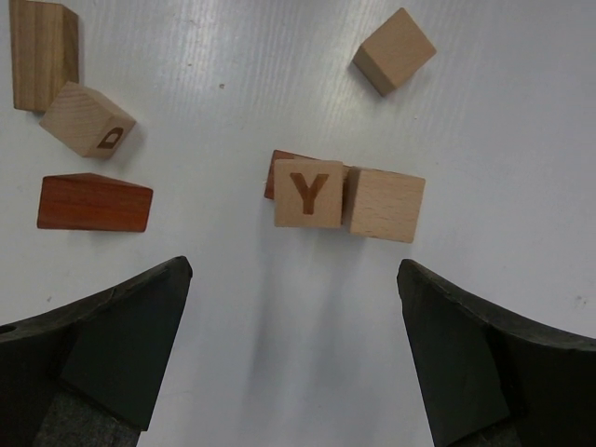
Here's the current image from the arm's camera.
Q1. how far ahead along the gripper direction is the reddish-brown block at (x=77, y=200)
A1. 58 mm

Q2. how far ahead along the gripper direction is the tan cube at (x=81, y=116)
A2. 88 mm

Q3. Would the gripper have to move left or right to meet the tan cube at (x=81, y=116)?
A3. left

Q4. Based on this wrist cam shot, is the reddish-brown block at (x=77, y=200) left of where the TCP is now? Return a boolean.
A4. true

